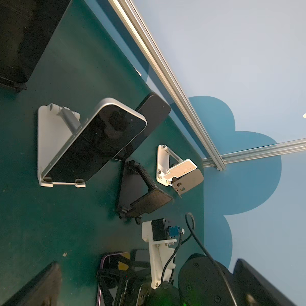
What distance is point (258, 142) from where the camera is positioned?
73.2 cm

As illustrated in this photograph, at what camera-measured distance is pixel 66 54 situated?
31.4cm

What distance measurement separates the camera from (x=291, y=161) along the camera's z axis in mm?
711

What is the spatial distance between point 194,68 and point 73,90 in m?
0.34

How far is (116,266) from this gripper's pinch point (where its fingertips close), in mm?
250

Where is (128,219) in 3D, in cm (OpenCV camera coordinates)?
(-5.4, 13.5, 35.8)

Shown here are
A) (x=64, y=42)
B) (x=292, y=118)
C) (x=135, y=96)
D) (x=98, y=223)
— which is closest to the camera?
(x=98, y=223)

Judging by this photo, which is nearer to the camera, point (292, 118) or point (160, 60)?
point (160, 60)

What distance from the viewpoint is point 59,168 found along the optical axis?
0.21 meters

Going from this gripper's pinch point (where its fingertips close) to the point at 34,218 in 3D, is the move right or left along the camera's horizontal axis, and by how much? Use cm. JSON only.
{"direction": "left", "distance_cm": 15.5}

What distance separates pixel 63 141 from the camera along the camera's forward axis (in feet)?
0.86

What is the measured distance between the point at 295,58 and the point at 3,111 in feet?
2.01

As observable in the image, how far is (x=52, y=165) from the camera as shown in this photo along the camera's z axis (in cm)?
20.4

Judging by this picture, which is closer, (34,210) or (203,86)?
(34,210)

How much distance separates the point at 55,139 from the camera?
0.830 ft

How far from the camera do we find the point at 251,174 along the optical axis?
29.96 inches

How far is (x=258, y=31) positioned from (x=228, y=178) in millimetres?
545

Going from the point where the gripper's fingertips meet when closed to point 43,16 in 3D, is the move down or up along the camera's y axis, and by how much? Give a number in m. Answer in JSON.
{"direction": "up", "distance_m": 0.183}

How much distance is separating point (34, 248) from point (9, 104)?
17.9 centimetres

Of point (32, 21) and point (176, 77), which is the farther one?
point (176, 77)

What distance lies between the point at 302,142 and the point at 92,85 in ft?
2.60

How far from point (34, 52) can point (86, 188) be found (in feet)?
0.62

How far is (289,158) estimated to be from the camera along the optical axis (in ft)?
2.36

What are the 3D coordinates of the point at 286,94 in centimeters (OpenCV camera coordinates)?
(39.9, -15.9, 54.3)

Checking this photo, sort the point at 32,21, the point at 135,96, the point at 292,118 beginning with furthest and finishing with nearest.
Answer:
the point at 292,118
the point at 135,96
the point at 32,21

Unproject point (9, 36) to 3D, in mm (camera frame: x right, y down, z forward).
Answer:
(-145, -109, 178)

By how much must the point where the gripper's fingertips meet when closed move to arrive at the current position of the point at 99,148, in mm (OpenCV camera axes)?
(-63, -63, 123)
